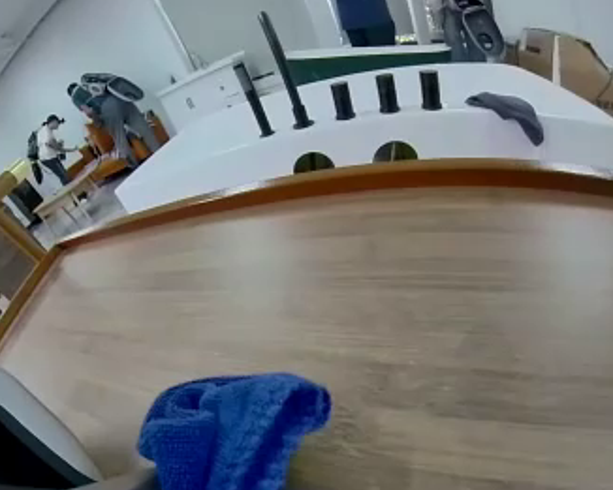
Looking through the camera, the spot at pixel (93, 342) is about 16.3 centimetres away.
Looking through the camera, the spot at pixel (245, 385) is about 8.2 centimetres away.
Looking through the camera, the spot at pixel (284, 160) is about 79.9 centimetres away.
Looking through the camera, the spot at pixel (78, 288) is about 22.9 centimetres away.
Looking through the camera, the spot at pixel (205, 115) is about 325.2 centimetres away.
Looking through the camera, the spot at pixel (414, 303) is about 14.0 centimetres away.
